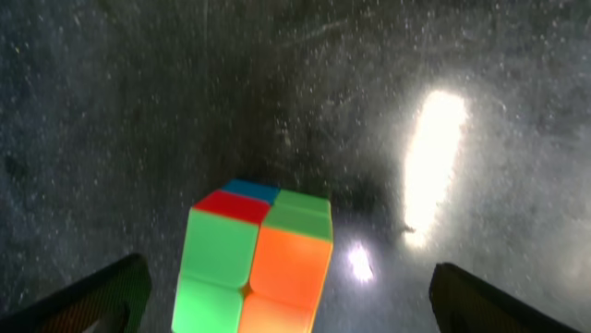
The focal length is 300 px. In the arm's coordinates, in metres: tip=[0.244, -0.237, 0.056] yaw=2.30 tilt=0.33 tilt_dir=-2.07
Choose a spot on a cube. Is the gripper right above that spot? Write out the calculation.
Cube: at (257, 262)
Where the gripper would land: (297, 252)
Error right in the picture ≈ -0.015 m
Error up in the picture ≈ -0.004 m
Picture right, in the arm's axes = (cos(yaw), sin(yaw)) = (cos(2.30), sin(2.30)) = (-0.666, 0.746)
Picture up, in the arm's axes = (-sin(yaw), cos(yaw)) = (-0.746, -0.666)
Move = error right × picture right + error up × picture up = -0.015 × (-0.666, 0.746) + (-0.004) × (-0.746, -0.666) = (0.013, -0.009) m
Target = tip + move = (0.244, -0.237) + (0.013, -0.009) = (0.257, -0.246) m
Distance to move = √(0.013² + (-0.009)²) = 0.016 m
Lined up (within 0.02 m)? 0.016 < 0.02, so yes
